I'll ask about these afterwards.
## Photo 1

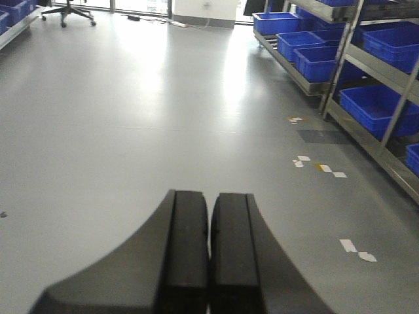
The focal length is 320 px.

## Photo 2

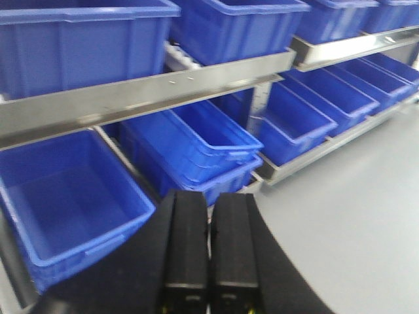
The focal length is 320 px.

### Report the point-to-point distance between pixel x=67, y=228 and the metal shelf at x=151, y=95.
roughly 1.8 ft

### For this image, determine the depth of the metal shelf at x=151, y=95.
roughly 2.5 ft

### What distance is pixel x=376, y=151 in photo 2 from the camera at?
roughly 6.8 ft

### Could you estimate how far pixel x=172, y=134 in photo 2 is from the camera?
roughly 3.4 ft

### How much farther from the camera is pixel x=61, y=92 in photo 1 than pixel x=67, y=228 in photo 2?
4.3 ft

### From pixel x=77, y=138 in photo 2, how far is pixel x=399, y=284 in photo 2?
roughly 4.6 ft

